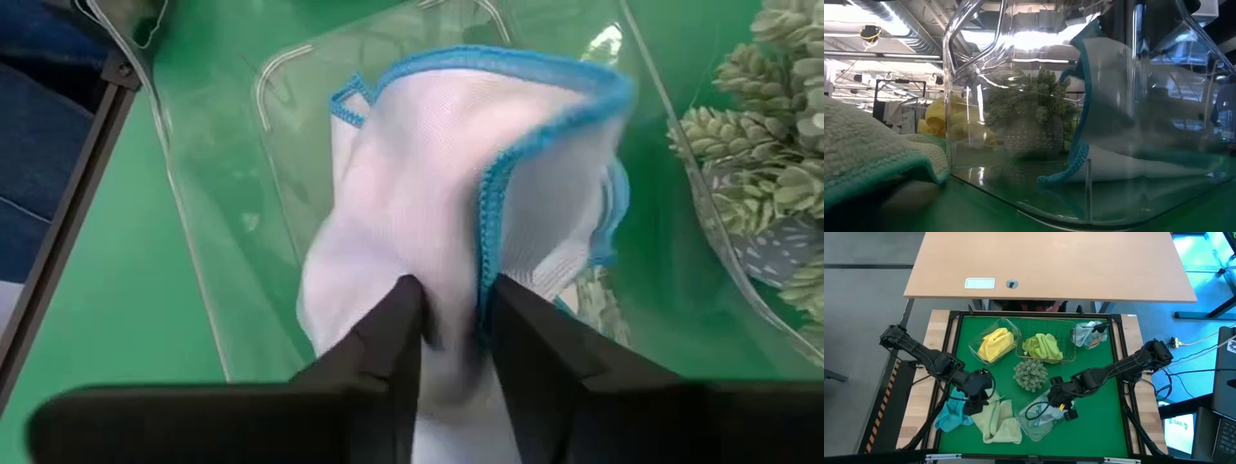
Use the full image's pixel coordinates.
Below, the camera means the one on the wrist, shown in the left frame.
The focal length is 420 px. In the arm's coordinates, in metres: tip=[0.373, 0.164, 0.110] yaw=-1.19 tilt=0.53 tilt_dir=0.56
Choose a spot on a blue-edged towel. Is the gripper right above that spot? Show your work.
Blue-edged towel: at (449, 193)
Going straight down, the gripper lands at: (452, 304)
Gap right in the image: about 0.000 m
Gap up in the image: about 0.027 m
Image right, in the arm's axes = (cos(yaw), sin(yaw)) = (cos(-1.19), sin(-1.19)) = (0.372, -0.928)
Image up, in the arm's axes = (-sin(yaw), cos(yaw)) = (0.928, 0.372)
Move = gap right * image right + gap up * image up = 0.000 * (0.372, -0.928) + 0.027 * (0.928, 0.372) = (0.025, 0.010) m
Target = tip + move = (0.373, 0.164) + (0.025, 0.010) = (0.398, 0.174) m
Distance to move = sqrt(0.025^2 + 0.010^2) = 0.027 m
Lined up (within 0.02 m)? 0.027 >= 0.02, so no
